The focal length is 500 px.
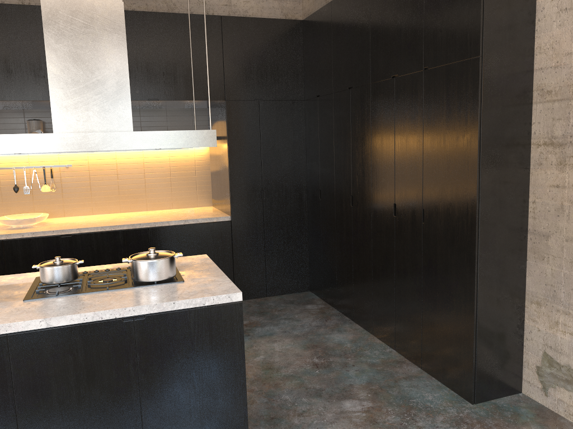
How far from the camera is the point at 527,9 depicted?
9.70 feet

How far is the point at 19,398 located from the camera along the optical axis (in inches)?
89.4

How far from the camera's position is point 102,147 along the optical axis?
2460mm

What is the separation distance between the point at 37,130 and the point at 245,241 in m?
2.52

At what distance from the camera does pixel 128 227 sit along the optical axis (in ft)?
16.5

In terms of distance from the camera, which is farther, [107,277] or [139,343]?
[107,277]

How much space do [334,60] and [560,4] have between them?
2189mm

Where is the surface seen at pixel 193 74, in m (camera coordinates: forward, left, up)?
(5.02, 0.94, 1.42)

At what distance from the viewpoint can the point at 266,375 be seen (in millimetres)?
3690

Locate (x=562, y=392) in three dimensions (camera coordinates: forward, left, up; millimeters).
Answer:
(3014, -1677, -1082)

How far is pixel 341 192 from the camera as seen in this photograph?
476cm

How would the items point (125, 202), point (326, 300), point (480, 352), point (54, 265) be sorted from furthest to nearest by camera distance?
point (125, 202)
point (326, 300)
point (480, 352)
point (54, 265)

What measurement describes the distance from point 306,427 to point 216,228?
271 centimetres

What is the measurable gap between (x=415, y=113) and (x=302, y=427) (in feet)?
7.34

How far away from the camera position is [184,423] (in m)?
2.55

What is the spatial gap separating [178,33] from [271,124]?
1306mm

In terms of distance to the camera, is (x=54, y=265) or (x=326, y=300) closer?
(x=54, y=265)

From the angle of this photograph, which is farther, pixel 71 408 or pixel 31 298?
pixel 31 298

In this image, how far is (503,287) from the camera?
316 cm

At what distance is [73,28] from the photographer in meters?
2.42

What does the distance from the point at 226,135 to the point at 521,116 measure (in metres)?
3.04

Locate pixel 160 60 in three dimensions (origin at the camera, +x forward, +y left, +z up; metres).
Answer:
(4.90, 1.24, 1.53)

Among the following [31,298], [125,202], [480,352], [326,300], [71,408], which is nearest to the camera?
[71,408]
